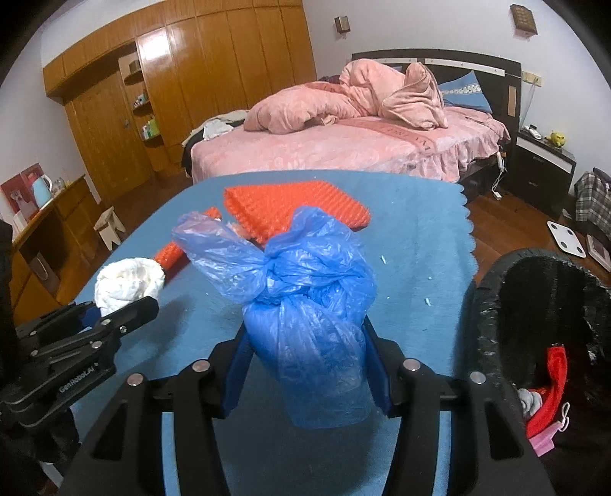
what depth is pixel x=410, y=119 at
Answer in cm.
~78.2 cm
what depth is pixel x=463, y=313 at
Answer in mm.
~165 mm
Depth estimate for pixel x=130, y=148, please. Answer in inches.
~90.0 in
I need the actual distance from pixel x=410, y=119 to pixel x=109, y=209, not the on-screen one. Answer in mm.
~2261 mm
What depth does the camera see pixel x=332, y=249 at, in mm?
~106 mm
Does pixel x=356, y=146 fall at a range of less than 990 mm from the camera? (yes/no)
yes
